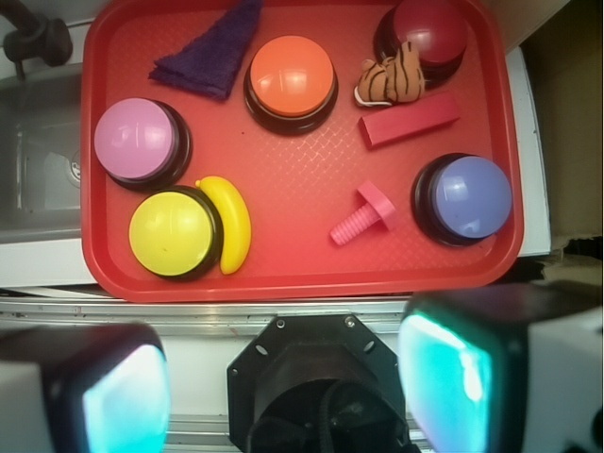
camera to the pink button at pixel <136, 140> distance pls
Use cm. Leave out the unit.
25.6
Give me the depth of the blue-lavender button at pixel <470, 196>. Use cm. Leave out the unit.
26.0
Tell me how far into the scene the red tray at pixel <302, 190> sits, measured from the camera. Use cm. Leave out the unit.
29.1
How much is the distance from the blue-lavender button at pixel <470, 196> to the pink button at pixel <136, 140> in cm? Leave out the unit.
28.7
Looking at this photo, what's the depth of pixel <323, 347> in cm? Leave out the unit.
25.0
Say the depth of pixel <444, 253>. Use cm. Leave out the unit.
29.2
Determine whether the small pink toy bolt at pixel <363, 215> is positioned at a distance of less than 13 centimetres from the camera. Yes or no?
no
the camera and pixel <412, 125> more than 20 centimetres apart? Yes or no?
yes
